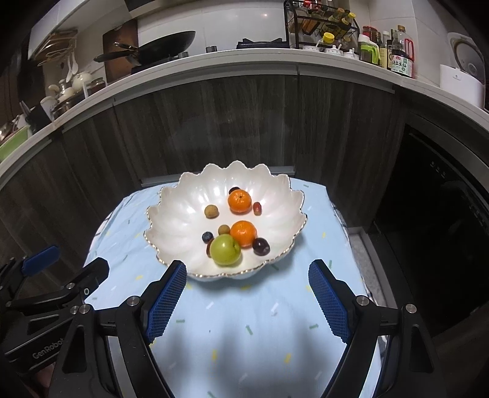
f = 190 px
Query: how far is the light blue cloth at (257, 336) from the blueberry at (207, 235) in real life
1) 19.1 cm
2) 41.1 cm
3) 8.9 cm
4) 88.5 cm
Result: 1) 19.1 cm
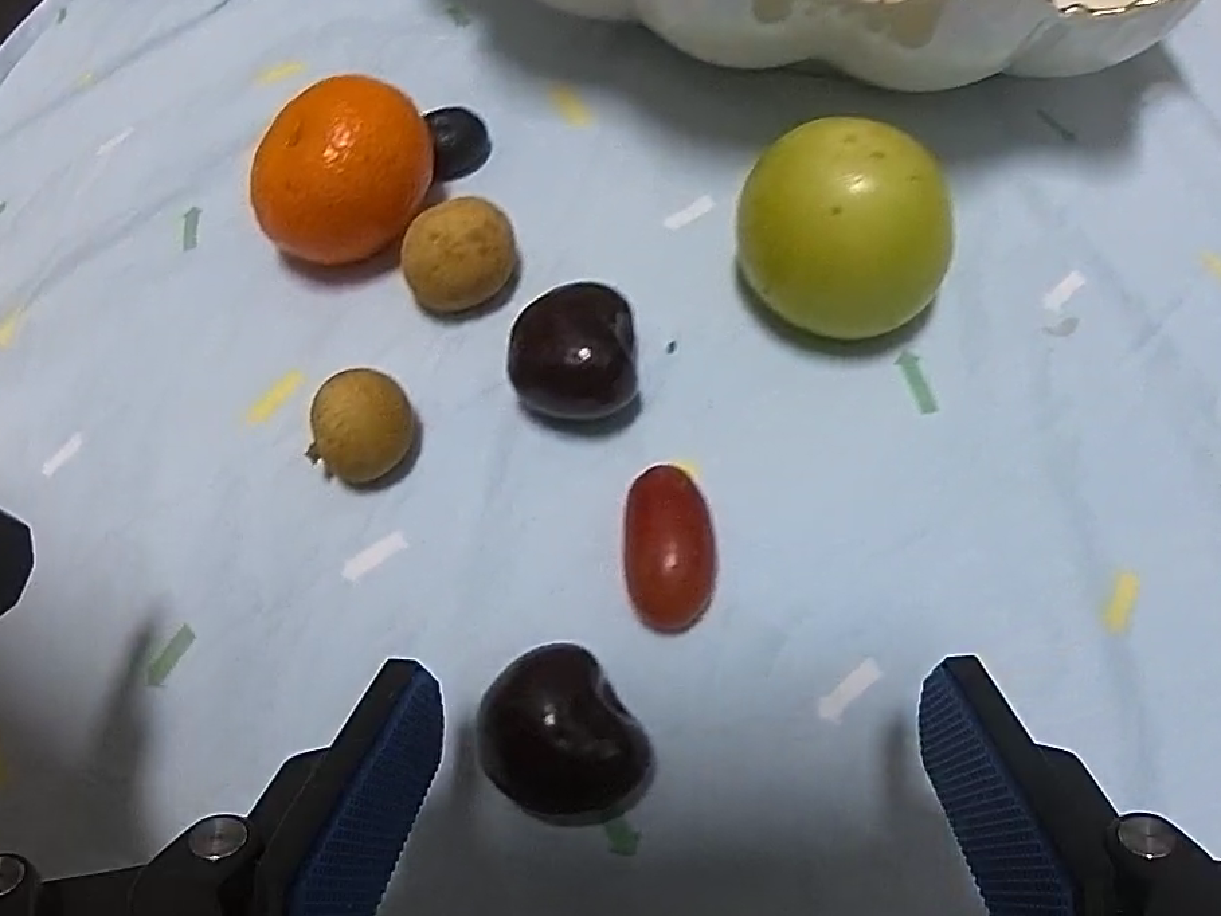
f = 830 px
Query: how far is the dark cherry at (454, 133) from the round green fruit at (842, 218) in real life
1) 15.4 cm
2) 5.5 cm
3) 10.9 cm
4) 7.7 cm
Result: 3) 10.9 cm
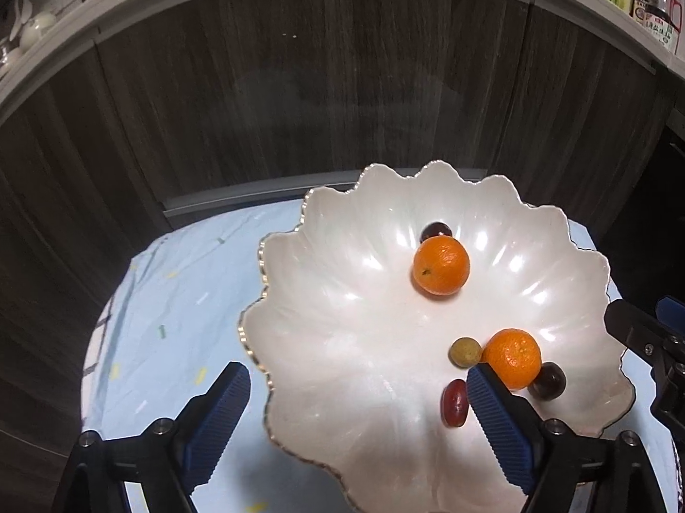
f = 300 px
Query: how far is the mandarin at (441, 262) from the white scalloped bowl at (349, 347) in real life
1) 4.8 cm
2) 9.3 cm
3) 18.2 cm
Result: 2) 9.3 cm
